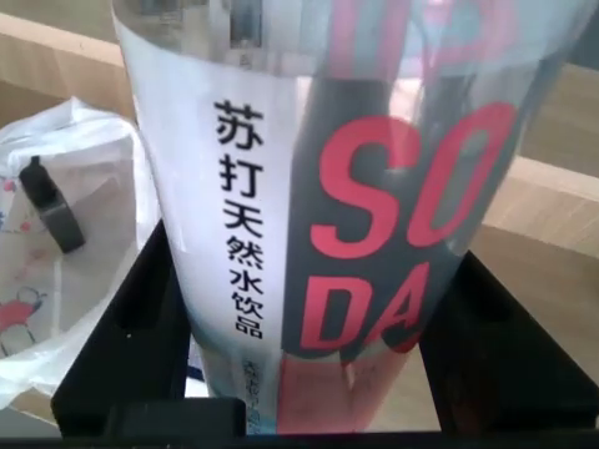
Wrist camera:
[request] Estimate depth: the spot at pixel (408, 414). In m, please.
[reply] 0.490 meters
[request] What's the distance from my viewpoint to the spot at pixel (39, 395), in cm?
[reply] 41.5 centimeters
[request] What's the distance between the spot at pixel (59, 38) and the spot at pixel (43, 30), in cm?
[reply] 1.9 centimeters
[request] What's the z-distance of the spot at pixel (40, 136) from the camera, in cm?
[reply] 44.4 centimeters
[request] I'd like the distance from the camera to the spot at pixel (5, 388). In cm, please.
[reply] 34.0 centimeters
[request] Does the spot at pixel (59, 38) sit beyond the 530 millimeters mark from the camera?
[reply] No
